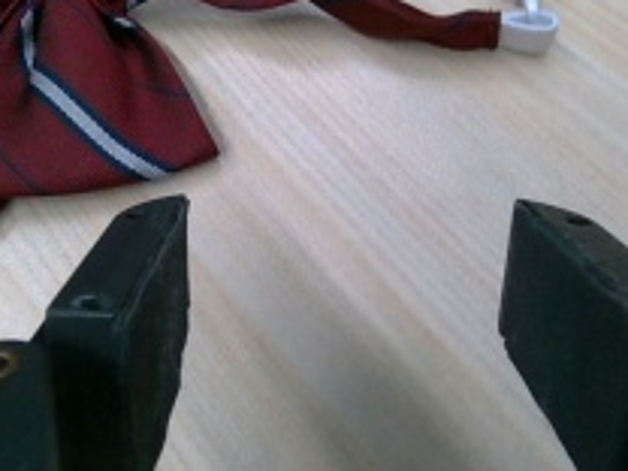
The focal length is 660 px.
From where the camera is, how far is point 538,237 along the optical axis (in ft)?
0.29

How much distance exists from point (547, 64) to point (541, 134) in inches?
0.75

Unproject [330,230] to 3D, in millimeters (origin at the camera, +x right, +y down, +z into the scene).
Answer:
(4, -1, 147)

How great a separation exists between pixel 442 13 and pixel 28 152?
0.347ft

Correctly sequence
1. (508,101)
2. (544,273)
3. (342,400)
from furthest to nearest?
(508,101), (342,400), (544,273)

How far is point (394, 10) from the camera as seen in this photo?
154 mm

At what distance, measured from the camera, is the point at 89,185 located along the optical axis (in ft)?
0.48

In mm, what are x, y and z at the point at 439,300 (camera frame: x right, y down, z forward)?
(26, 14, 141)

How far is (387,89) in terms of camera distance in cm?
15.8

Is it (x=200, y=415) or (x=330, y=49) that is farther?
(x=330, y=49)

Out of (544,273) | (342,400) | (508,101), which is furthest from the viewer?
(508,101)

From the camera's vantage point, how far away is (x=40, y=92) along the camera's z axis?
0.15 meters

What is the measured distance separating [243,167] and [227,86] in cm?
2.3

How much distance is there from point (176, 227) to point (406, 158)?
0.08m

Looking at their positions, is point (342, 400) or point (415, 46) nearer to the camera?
point (342, 400)

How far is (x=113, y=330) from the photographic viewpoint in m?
0.07

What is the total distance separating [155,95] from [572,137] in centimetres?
9.8

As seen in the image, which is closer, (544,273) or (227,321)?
(544,273)

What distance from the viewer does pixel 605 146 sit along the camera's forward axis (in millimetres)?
151

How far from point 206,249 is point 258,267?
1.3 cm

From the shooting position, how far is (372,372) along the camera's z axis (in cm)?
13.7

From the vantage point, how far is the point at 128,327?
6.8cm

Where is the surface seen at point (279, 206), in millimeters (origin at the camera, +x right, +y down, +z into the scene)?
(-8, -7, 150)
